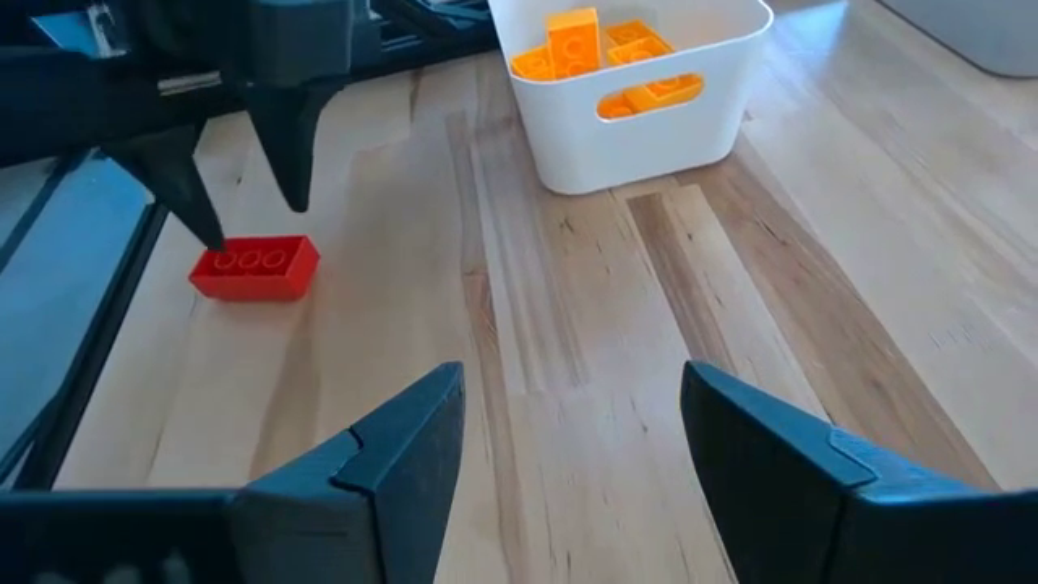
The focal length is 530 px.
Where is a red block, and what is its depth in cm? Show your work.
Location: (261, 273)
Edges: (195, 268), (315, 268)
Apparent size = 315 - 195 = 120 px
Physical size ≈ 6.8 cm
Depth = focal length × physical size / apparent size = 530 × 6.8 / 120 = 30.0 cm
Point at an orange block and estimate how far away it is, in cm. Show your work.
Location: (574, 49)
Edges: (548, 46), (598, 40)
Apparent size = √((598 - 548)² + (46 - 40)²) = 50 px
Physical size ≈ 3.1 cm
Depth = focal length × physical size / apparent size = 530 × 3.1 / 50 = 32.9 cm
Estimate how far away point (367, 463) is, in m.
0.064
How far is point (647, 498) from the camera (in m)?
0.205
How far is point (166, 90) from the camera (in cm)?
18.6
